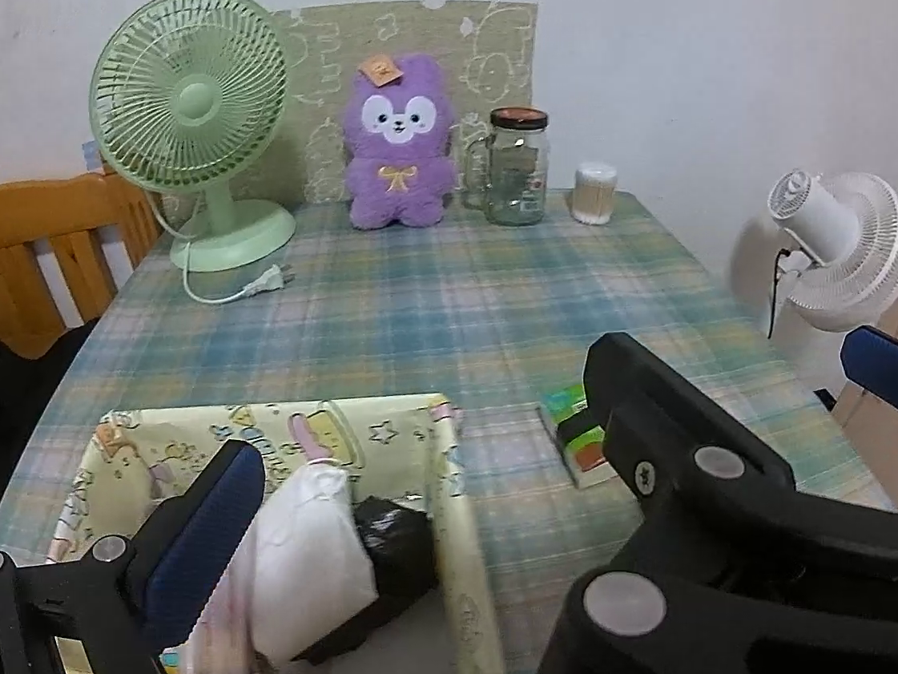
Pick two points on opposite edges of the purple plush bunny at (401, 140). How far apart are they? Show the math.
Real size ≈ 12.5 cm
Opposite edges: (347, 143), (447, 139)
Size in the image = sqrt((447 - 347)^2 + (143 - 139)^2) = 100 px
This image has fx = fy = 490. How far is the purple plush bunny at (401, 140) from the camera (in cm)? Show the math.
Distance from the camera = focal length * real size / size in the image = 490 * 12.5 / 100 = 61.2 cm
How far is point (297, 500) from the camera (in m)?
0.217
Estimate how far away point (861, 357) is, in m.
0.121
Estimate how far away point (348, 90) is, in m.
0.604
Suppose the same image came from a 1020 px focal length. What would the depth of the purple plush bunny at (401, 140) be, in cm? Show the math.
Distance from the camera = focal length * real size / size in the image = 1020 * 12.5 / 100 = 127.5 cm
